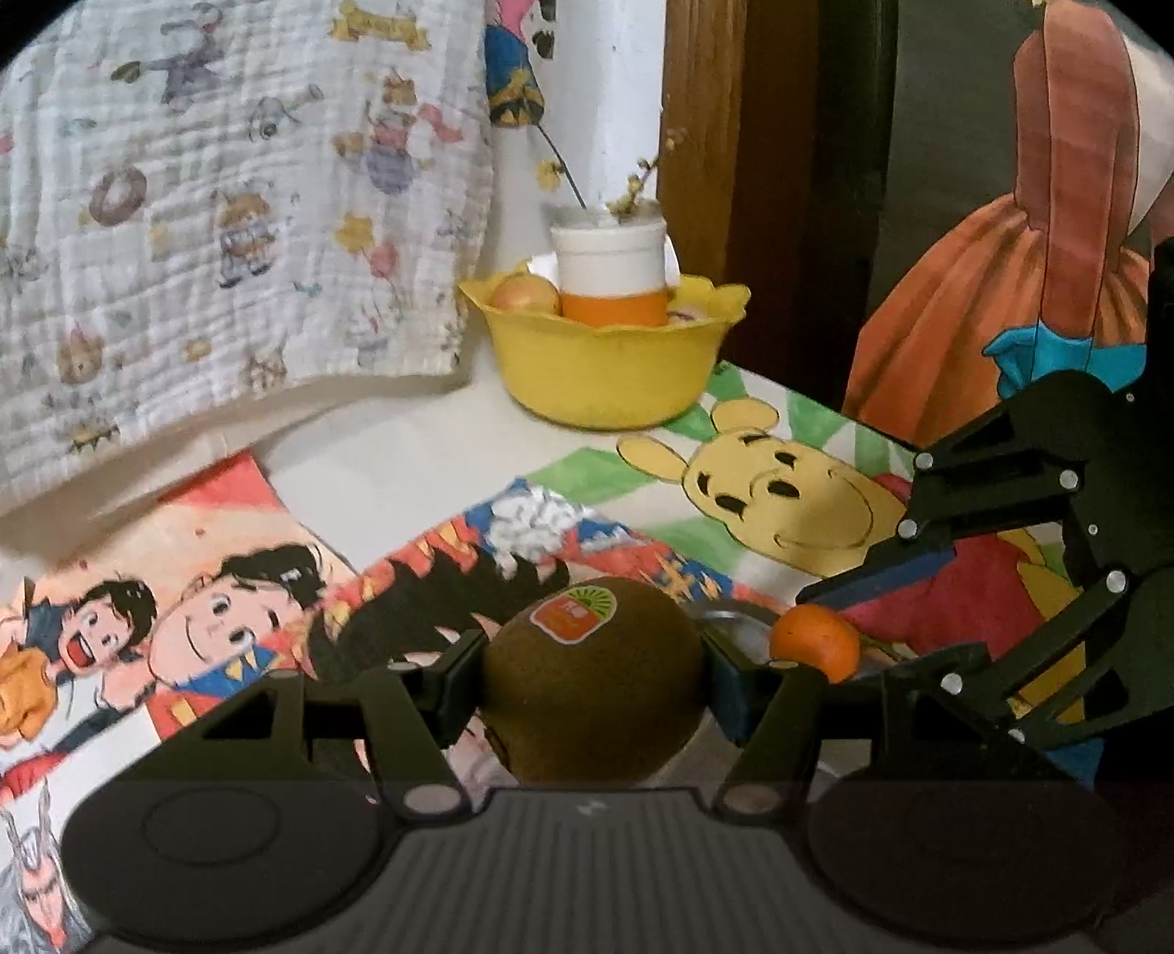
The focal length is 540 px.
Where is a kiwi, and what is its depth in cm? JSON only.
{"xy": [601, 707], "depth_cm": 12.1}
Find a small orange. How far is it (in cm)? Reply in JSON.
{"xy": [808, 634], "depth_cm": 16.7}
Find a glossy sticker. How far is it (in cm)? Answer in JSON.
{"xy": [569, 617], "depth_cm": 13.4}
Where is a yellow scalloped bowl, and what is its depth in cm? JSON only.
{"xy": [621, 376], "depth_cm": 35.7}
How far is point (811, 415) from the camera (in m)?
0.44
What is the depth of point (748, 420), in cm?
43.3
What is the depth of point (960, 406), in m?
0.55
